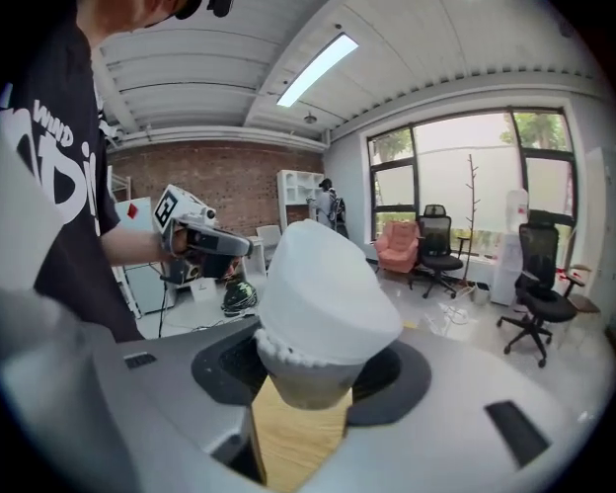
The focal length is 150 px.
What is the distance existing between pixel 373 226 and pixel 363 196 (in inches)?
28.20

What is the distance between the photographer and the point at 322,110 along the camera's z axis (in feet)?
6.96

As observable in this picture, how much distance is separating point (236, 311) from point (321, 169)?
3515 millimetres

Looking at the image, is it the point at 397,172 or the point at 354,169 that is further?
the point at 354,169

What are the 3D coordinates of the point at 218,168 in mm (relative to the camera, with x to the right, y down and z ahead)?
(-1596, -1385, 2235)

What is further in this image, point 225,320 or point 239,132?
point 239,132

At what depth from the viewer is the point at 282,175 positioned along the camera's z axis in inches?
104.53

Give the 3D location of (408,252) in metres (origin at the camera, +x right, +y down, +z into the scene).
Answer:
(1.364, 0.084, 1.797)

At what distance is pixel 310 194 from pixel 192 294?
2.96 m

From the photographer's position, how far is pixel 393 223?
2341mm

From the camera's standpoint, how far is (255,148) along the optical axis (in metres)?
2.53

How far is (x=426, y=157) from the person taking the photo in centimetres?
186.9

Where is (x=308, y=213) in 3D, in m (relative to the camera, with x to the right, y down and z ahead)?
(0.012, -0.762, 3.412)

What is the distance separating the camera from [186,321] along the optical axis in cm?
141.1

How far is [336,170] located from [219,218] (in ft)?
8.78

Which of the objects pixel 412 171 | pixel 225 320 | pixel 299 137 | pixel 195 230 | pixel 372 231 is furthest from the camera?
pixel 372 231

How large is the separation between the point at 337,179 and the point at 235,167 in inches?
85.41

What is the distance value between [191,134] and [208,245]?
9.089 feet

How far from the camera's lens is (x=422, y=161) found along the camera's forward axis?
1.96 m

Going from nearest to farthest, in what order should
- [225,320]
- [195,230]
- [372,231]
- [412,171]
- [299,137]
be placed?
[195,230]
[225,320]
[412,171]
[299,137]
[372,231]

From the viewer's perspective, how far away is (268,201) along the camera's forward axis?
2.87m

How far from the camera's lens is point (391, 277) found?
2204mm

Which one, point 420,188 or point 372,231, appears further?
point 372,231
